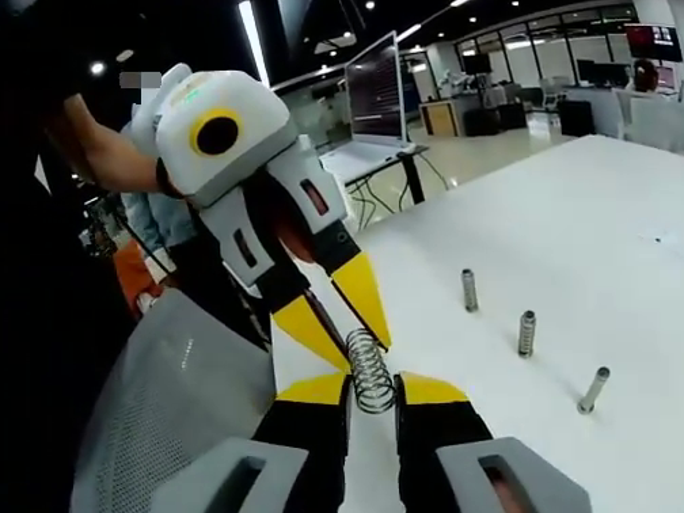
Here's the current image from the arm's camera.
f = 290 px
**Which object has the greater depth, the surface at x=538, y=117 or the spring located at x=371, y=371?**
That's the surface at x=538, y=117.

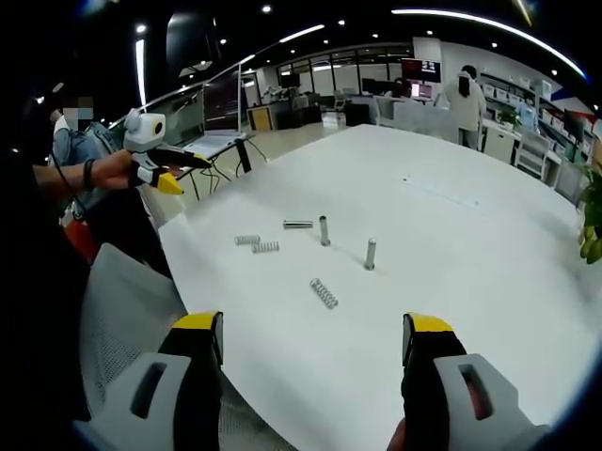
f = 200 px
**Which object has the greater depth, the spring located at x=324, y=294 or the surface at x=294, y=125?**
That's the surface at x=294, y=125.

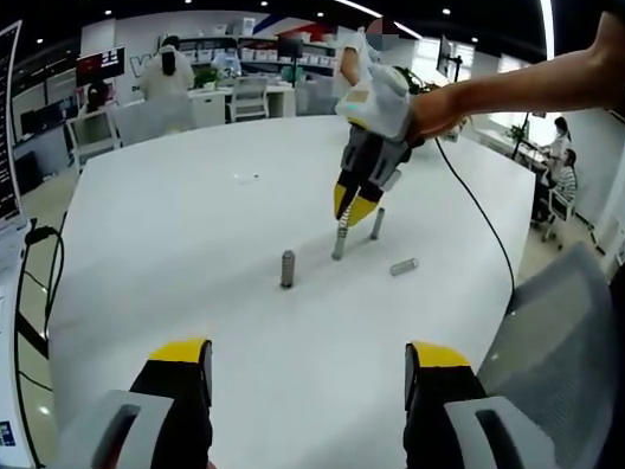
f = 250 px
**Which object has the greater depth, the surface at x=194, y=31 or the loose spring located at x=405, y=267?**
That's the surface at x=194, y=31.

